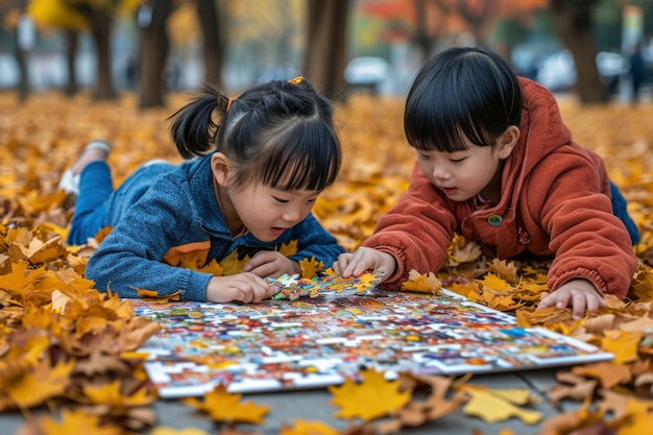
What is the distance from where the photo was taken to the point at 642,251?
331 cm

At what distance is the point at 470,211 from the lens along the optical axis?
9.86 feet

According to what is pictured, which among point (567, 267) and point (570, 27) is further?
point (570, 27)

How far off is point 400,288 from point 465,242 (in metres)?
0.65

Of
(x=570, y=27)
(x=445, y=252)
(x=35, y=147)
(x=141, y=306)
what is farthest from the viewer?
(x=570, y=27)

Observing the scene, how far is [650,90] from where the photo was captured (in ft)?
85.7

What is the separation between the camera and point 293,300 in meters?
2.52

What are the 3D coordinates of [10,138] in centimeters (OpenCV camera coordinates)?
(-291, -73, 796)

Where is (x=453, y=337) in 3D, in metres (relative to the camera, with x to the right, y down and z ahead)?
(0.31, 0.29, 2.09)

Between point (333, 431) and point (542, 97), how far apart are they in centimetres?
173

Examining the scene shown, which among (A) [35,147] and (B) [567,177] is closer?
(B) [567,177]

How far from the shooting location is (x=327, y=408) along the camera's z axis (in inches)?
65.6

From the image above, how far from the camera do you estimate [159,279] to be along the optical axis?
2473 mm

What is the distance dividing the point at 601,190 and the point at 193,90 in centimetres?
155

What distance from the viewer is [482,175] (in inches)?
109

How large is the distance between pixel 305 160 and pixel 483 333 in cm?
72

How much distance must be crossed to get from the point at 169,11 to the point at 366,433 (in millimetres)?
13443

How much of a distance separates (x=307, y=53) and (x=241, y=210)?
8083 mm

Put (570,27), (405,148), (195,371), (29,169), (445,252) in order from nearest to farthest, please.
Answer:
(195,371) → (445,252) → (29,169) → (405,148) → (570,27)

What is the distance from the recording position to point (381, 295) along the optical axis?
8.66 ft

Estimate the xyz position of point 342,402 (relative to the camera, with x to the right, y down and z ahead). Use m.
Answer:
(0.03, 0.35, 1.65)

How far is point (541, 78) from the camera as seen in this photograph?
3350cm
